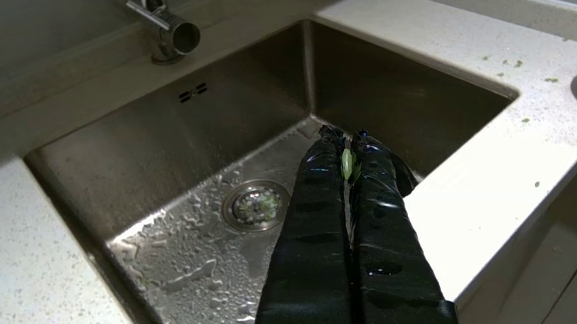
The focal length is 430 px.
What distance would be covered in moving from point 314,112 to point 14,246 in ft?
1.881

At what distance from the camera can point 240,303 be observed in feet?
1.906

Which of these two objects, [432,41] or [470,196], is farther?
[432,41]

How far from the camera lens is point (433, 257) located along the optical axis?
356mm

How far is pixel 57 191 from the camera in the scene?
570 mm

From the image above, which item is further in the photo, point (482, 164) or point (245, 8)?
point (245, 8)

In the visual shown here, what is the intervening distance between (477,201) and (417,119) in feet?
0.956

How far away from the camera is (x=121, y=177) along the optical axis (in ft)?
2.161

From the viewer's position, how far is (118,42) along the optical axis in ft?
2.179

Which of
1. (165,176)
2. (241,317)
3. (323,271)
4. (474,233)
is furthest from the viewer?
(165,176)

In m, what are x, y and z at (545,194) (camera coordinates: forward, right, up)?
(0.395, 0.243, -0.031)

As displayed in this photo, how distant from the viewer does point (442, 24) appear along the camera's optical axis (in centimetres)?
66.4

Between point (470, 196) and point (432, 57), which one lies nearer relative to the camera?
point (470, 196)

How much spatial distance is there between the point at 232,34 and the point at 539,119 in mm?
470

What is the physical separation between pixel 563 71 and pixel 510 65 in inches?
2.51

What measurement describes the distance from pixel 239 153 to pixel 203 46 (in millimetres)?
198

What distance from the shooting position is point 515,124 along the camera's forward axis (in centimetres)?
47.3

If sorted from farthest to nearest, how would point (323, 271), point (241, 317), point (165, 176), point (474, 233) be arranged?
1. point (165, 176)
2. point (241, 317)
3. point (474, 233)
4. point (323, 271)

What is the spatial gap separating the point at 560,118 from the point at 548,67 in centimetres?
11.0

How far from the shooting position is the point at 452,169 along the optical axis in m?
0.430

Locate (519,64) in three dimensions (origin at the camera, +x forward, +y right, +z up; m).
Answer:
(0.562, 0.306, 0.129)

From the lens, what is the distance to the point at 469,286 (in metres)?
0.336

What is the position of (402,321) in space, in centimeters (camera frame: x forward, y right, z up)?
(7.5, 2.0, -2.9)
